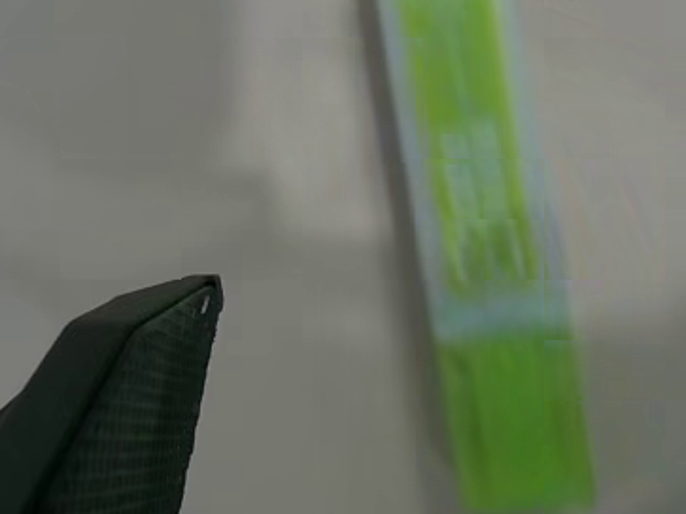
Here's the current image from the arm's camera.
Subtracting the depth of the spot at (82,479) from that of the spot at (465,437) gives 8.0 centimeters.
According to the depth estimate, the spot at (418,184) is 15.1 centimeters from the camera.
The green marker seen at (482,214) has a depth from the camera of 14.5 centimeters.
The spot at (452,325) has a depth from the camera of 14.8 centimeters.
